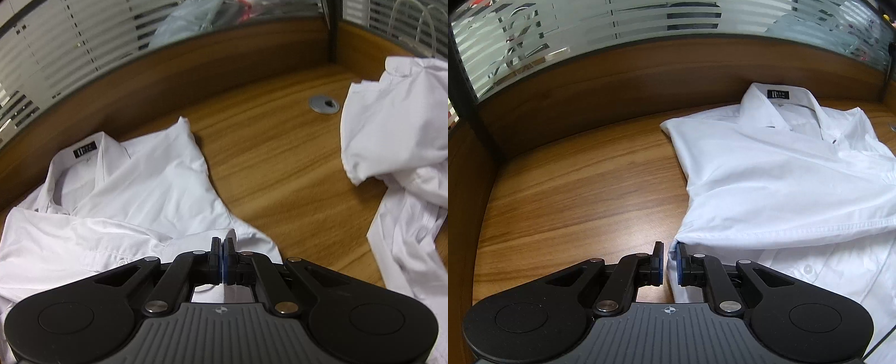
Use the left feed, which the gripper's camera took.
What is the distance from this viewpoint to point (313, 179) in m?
0.313

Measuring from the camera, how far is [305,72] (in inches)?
20.50

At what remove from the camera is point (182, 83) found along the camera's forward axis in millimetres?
461

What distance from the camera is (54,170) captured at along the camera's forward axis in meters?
0.408

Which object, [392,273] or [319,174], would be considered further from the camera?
[319,174]

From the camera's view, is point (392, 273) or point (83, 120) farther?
point (83, 120)

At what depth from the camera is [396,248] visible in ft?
0.628

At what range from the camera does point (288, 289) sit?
71 mm

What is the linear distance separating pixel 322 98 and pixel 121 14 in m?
0.455

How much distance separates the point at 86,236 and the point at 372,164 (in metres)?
0.417

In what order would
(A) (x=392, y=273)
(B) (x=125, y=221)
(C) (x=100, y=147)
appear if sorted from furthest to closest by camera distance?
(C) (x=100, y=147) → (B) (x=125, y=221) → (A) (x=392, y=273)

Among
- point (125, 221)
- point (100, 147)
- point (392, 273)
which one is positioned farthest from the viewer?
point (100, 147)

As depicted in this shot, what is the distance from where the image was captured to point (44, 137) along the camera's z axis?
0.382 metres

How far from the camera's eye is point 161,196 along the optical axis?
32.6 cm

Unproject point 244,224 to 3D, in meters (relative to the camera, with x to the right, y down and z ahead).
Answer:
(0.025, 0.052, 0.273)

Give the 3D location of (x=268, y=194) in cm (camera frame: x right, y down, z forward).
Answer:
(6.2, 1.7, 31.1)

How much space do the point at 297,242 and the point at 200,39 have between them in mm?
430

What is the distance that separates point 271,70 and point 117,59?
36.9cm

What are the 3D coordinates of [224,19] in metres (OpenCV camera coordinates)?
(0.002, -0.365, 0.406)

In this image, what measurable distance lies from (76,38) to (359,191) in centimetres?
56.4

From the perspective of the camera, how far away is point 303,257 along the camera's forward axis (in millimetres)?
248

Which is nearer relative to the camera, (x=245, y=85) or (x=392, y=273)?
(x=392, y=273)

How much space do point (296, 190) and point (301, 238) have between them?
73 mm
